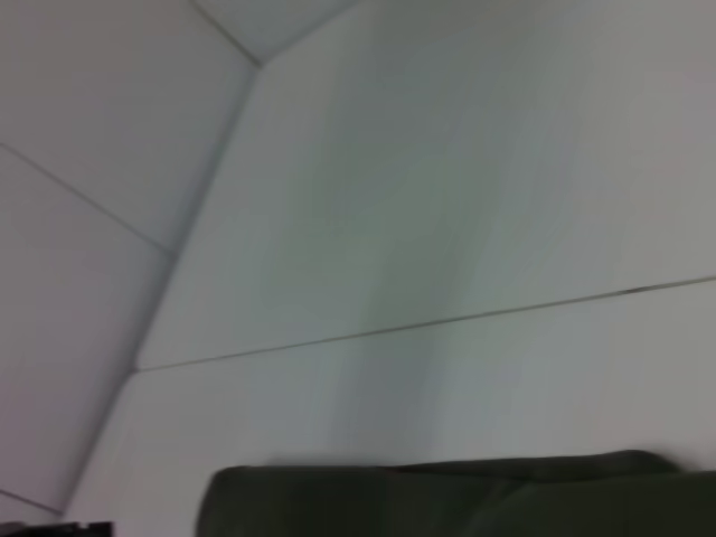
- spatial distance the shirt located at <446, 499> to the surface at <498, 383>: 0.085 meters.
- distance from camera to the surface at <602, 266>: 0.457 meters.
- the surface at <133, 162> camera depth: 1.007 meters.
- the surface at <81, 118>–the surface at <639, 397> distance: 0.846 meters.
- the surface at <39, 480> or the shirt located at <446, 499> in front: The shirt located at <446, 499>.
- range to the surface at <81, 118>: 0.961 meters.
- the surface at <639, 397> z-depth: 0.392 meters.
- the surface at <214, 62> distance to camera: 1.123 meters.
